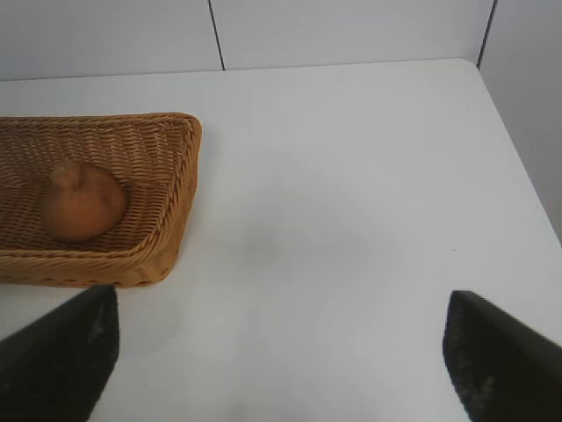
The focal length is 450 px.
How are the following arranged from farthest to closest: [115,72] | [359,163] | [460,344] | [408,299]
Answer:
[115,72], [359,163], [408,299], [460,344]

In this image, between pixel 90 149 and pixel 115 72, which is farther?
pixel 115 72

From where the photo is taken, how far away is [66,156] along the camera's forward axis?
502mm

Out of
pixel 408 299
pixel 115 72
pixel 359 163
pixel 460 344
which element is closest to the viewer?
pixel 460 344

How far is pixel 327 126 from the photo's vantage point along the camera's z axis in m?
0.581

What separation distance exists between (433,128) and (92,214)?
1.329 feet

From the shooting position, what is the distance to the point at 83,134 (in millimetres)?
480

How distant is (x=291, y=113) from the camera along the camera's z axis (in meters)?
0.606

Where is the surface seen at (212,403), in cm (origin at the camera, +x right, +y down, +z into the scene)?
(-5.3, 15.1, 34.0)

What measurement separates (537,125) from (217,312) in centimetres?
48.9

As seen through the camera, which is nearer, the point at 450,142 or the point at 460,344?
the point at 460,344

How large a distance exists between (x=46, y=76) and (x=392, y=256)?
59.9cm

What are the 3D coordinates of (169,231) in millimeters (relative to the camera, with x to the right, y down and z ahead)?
(-99, 27, 392)

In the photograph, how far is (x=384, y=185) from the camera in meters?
0.497

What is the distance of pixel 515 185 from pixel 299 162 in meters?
0.235

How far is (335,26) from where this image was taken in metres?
0.641

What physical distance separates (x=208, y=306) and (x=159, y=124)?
0.195m

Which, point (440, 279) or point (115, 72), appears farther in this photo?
point (115, 72)

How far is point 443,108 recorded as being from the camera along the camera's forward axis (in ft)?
1.948

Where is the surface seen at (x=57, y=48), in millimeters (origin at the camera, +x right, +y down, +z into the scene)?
(-334, -225, 671)

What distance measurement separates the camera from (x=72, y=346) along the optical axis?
96 millimetres

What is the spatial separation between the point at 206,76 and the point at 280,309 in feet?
1.398

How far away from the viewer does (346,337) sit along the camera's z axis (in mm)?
371
